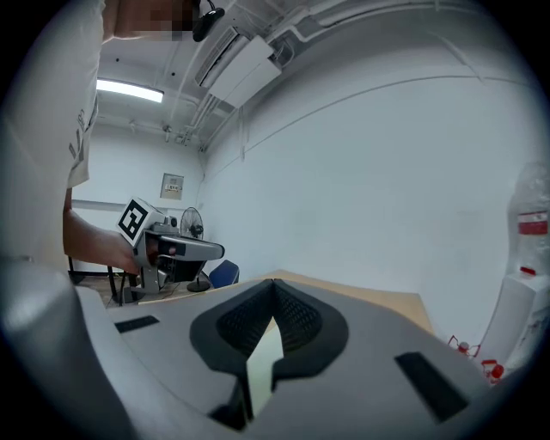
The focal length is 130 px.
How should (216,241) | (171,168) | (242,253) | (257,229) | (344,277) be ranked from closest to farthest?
(344,277)
(257,229)
(242,253)
(216,241)
(171,168)

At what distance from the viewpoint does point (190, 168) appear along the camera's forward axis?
2592 millimetres

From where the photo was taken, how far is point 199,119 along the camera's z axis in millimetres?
1876

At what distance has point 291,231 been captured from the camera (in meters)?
1.051

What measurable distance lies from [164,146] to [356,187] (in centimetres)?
354.9

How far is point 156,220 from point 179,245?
62 millimetres

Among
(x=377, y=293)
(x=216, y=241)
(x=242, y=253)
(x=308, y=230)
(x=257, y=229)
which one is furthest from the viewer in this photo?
(x=216, y=241)

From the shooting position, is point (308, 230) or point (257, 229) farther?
point (257, 229)

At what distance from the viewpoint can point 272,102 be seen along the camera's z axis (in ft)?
4.476

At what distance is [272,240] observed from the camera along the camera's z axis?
118.5cm

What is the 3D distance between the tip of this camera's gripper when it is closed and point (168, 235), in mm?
198

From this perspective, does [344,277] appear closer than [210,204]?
Yes

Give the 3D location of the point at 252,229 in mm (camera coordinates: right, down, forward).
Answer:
(-258, 128, 1401)

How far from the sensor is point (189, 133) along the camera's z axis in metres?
2.171

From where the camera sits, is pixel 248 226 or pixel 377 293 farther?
pixel 248 226

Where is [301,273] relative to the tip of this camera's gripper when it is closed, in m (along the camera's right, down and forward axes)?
(0.205, 0.388, 0.849)

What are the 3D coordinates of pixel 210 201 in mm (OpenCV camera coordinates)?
(-1270, -306, 2343)

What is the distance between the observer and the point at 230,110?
6.271ft

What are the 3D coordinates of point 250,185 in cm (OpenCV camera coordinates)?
(-29.8, -37.8, 148.5)

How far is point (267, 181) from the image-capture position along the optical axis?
129.0cm

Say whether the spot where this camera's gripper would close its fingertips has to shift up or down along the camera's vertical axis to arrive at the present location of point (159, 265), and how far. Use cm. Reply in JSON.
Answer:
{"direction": "down", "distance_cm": 3.0}

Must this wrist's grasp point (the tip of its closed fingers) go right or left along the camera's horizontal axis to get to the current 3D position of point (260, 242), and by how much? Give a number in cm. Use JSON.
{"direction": "left", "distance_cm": 14.5}

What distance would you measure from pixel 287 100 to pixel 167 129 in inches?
85.28

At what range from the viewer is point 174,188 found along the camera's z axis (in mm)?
2345

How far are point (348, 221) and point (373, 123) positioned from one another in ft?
2.309

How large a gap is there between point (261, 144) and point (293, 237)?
1.128 meters

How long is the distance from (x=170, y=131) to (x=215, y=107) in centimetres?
96.2
